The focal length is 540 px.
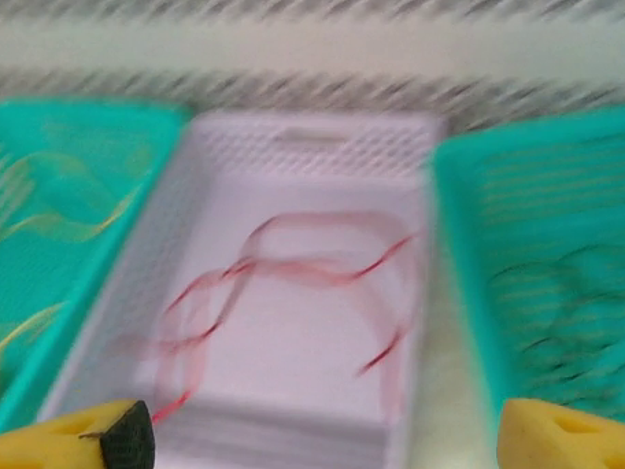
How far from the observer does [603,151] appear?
1.466 feet

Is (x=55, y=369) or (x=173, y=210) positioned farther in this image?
(x=173, y=210)

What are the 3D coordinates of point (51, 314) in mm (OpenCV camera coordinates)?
(-258, 79, 536)

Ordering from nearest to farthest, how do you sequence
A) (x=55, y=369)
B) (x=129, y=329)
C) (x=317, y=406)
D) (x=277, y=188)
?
(x=55, y=369) < (x=317, y=406) < (x=129, y=329) < (x=277, y=188)

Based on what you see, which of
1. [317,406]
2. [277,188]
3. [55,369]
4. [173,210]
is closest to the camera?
[55,369]

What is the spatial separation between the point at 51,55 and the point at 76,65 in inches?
1.15

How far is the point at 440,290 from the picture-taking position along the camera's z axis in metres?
0.479

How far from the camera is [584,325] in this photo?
433 mm

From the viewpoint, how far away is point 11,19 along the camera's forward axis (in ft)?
1.881

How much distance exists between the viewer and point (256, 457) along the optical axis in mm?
422

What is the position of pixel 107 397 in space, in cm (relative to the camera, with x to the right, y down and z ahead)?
(-16.9, 13.4, 44.8)

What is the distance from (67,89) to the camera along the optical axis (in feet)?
2.099

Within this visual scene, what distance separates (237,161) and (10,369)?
298 millimetres

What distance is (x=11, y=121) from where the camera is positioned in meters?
0.602

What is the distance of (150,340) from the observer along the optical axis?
1.638 feet

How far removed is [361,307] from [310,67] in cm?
23.6

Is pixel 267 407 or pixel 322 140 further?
pixel 322 140

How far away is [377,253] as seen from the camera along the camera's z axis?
20.14 inches

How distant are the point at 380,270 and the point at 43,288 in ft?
1.136

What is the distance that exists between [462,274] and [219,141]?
311 mm

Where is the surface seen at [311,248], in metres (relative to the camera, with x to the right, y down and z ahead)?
(0.000, 0.014, 0.529)

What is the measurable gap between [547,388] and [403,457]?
4.80 inches

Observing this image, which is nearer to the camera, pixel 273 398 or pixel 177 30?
pixel 273 398
